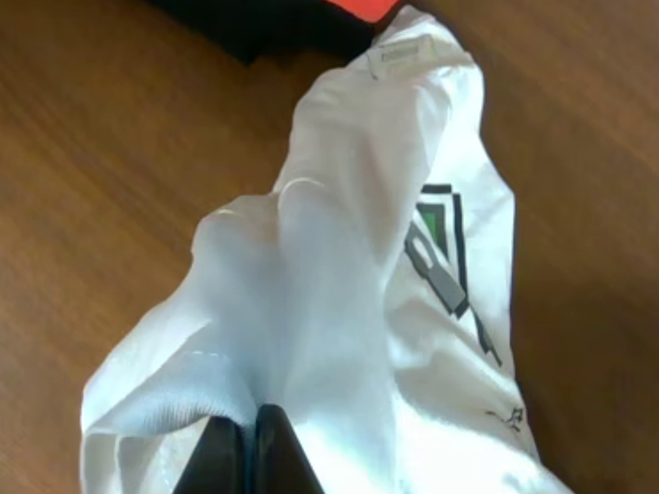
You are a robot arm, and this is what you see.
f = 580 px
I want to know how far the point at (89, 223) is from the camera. ~38.0 centimeters
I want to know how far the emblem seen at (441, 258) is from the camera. ~37.7 centimeters
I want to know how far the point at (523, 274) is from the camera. ~42.7 centimeters
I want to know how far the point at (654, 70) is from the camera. ~46.4 centimeters
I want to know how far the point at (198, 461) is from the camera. ~7.3 centimeters
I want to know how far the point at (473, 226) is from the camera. ~39.2 centimeters
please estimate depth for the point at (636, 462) ~42.3 centimeters
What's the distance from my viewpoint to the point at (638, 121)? ~45.7 centimeters
